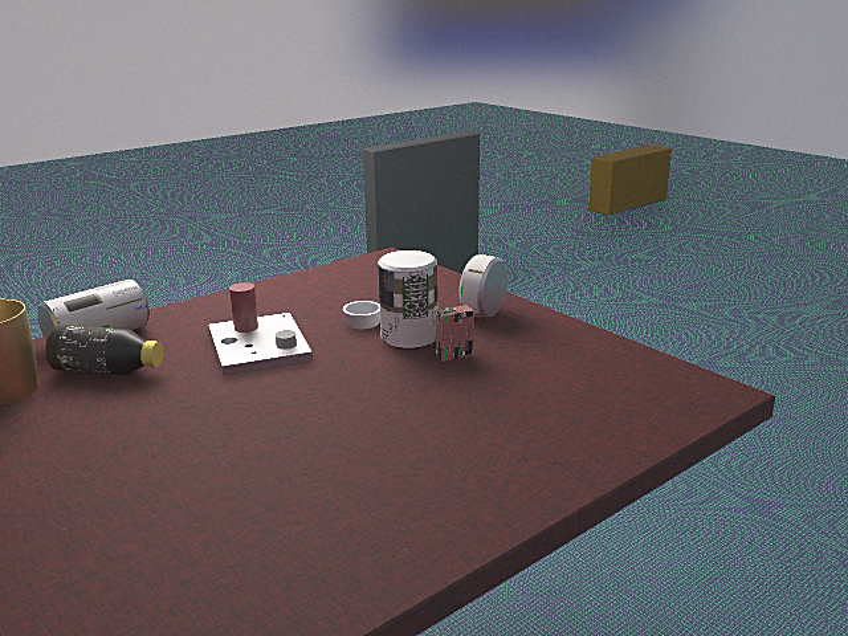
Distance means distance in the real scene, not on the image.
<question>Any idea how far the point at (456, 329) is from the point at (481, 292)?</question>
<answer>about 10.4 cm</answer>
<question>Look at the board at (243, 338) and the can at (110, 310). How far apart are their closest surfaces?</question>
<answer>about 8.1 cm</answer>
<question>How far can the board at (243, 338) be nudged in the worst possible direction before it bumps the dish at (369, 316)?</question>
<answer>about 6.5 cm</answer>
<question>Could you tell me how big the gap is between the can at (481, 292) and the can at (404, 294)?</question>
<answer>about 4.6 cm</answer>
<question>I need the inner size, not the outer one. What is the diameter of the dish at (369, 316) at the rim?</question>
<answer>about 4.5 cm</answer>
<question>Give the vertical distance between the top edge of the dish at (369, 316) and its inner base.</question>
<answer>about 1.7 cm</answer>
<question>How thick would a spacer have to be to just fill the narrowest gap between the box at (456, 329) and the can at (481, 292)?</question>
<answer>about 7.0 cm</answer>
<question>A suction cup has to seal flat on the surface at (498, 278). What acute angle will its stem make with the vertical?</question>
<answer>about 90°</answer>
